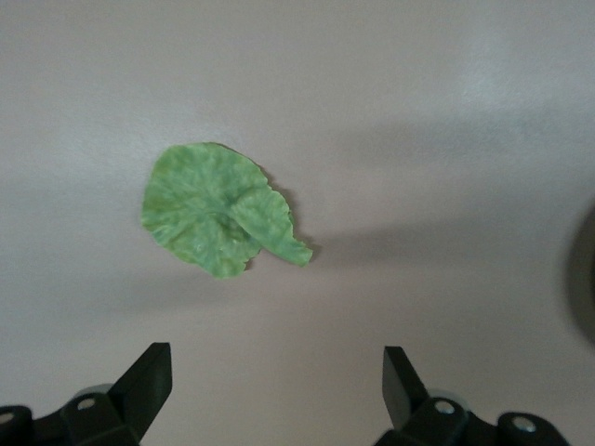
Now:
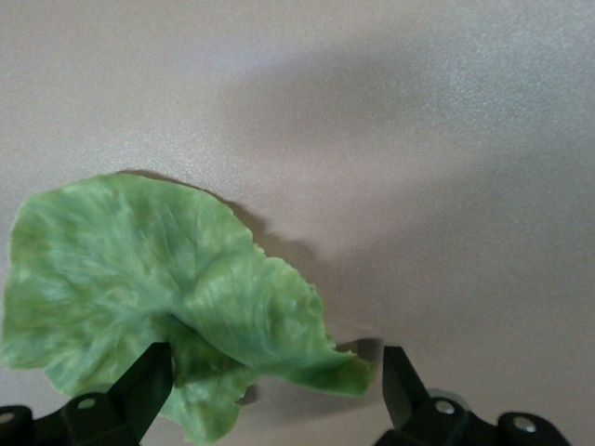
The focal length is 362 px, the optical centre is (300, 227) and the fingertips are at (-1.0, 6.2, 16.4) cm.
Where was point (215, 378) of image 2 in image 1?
[235, 248]
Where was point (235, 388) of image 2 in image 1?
[245, 255]
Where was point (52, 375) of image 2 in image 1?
[155, 236]
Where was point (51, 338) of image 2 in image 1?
[164, 215]
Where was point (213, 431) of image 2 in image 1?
[231, 273]
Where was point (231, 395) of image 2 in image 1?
[242, 258]
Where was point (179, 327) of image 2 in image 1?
[223, 221]
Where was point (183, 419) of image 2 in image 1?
[216, 266]
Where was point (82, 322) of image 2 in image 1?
[177, 210]
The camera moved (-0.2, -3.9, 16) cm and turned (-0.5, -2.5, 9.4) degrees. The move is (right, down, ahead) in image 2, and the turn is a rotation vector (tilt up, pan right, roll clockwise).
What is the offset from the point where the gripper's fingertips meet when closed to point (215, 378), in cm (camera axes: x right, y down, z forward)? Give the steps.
Same point in image 1: (235, 248)
Lens distortion: small
Corrected for the turn = (235, 248) rotated by (0.5, 2.5, -9.4) degrees = (255, 254)
Parallax in y = 254 - 378 = -124 px
Pixels from centre = 254 - 227 = 27 px
Depth = (focal length × move down - pixels from centre × move ahead) / parallax = (362 × (-3.9) - 27 × 16) / (-124) = (-1411.8 - 432) / (-124) = -1843.8 / (-124) = 14.9 cm
Right of the camera = (x - centre x) × depth / focal length = (215 - 300) × 14.9 / 362 = -3.5 cm
Down from the camera = (y - centre y) × depth / focal length = (378 - 227) × 14.9 / 362 = 6.2 cm
From the fingertips = (right, down, depth) - fingertips = (-3.5, 6.2, 14.9) - (-1.0, 6.2, 16.4) = (-2.5, 0.0, -1.5) cm
Would closing now pinch that exact spot? maybe
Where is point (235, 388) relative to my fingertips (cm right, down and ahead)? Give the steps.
Same point in image 1: (245, 255)
Lens distortion: small
Corrected for the turn = (245, 255) rotated by (0.5, 2.5, -9.4) degrees = (266, 259)
Parallax in y = 259 - 388 = -129 px
Pixels from centre = 259 - 227 = 32 px
Depth = (focal length × move down - pixels from centre × move ahead) / parallax = (362 × (-3.9) - 32 × 16) / (-129) = (-1411.8 - 512) / (-129) = -1923.8 / (-129) = 14.9 cm
Right of the camera = (x - centre x) × depth / focal length = (235 - 300) × 14.9 / 362 = -2.7 cm
Down from the camera = (y - centre y) × depth / focal length = (388 - 227) × 14.9 / 362 = 6.6 cm
From the fingertips = (right, down, depth) - fingertips = (-2.7, 6.6, 14.9) - (-1.0, 6.2, 16.4) = (-1.7, 0.4, -1.5) cm
Would closing now pinch that exact spot? yes
